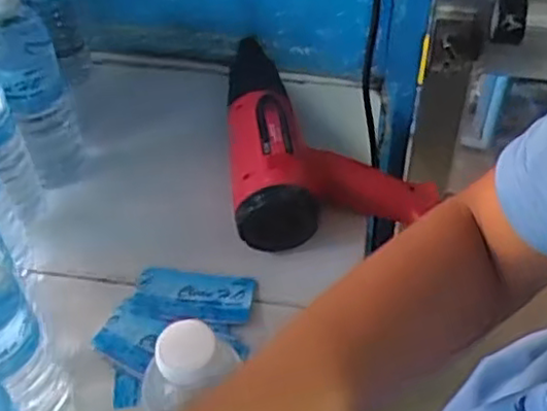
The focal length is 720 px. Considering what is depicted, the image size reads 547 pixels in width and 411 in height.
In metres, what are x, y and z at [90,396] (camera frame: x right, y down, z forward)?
(-0.144, 0.150, 0.583)

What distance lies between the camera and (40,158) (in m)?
0.715

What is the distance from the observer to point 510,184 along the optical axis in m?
0.346

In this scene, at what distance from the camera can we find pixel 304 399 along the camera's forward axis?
293 mm

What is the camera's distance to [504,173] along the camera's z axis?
13.86 inches

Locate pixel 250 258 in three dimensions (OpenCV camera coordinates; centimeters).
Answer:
(-2.0, 4.8, 66.4)

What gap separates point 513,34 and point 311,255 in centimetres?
26.7

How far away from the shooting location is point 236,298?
0.632m

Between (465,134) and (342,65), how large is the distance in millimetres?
170

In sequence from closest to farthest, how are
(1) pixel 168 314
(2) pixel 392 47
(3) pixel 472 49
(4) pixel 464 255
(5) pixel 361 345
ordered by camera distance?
(5) pixel 361 345 → (4) pixel 464 255 → (1) pixel 168 314 → (3) pixel 472 49 → (2) pixel 392 47

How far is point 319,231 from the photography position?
666 millimetres

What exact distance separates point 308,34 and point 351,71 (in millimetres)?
76

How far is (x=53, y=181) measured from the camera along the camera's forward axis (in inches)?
29.00

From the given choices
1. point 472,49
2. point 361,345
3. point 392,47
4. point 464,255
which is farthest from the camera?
point 392,47

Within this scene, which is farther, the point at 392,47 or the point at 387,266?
the point at 392,47

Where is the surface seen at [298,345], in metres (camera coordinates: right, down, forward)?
(0.011, 0.061, 0.318)

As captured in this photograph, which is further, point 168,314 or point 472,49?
point 472,49

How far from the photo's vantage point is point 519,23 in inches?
23.71

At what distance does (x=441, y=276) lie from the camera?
1.193ft

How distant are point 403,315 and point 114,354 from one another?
0.324m

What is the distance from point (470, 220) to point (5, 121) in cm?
40.9

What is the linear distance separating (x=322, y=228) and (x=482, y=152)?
0.855 ft

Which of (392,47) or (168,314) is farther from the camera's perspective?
(392,47)
